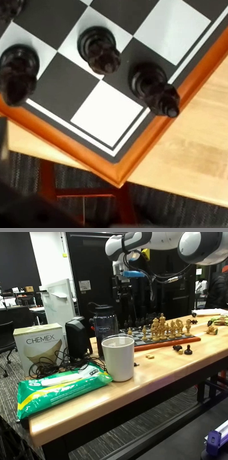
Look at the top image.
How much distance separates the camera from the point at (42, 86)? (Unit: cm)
around 31.1 cm
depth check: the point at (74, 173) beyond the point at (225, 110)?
yep
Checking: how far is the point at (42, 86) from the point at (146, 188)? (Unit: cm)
around 120.7 cm
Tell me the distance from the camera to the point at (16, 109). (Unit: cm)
around 32.1 cm
